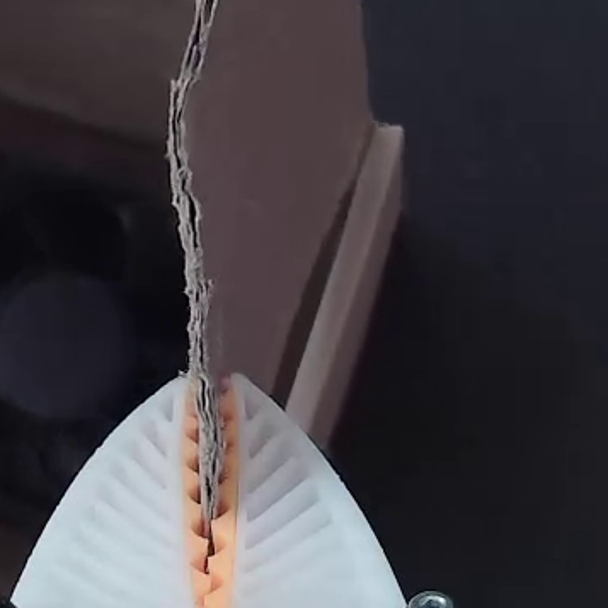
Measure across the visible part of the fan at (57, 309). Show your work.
Real span ≈ 9.9 cm
Edge pixels: (0, 503), (95, 181)
Apparent span = √((95 - 0)² + (503 - 181)²) = 336 px
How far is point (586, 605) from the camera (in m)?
0.24
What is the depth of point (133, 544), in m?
0.12
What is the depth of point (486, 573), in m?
0.25
